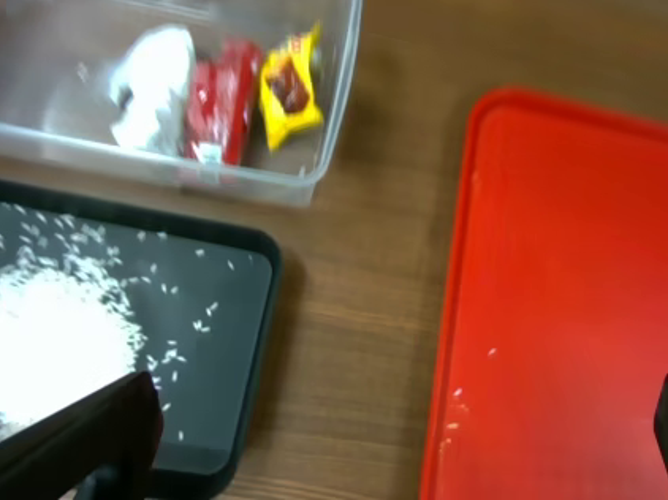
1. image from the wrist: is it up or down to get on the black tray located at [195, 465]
Down
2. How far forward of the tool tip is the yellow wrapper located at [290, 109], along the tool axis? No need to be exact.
34 centimeters
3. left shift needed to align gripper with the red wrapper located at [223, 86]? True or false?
True
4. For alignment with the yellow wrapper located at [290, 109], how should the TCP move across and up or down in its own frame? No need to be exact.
10 centimeters to the left, then 3 centimeters down
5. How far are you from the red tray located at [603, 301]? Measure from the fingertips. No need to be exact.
40 centimeters
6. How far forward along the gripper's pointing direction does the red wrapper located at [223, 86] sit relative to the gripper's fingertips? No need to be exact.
32 centimeters
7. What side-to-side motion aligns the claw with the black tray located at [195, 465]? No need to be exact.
15 centimeters to the left
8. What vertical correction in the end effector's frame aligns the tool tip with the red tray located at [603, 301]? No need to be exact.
20 centimeters down
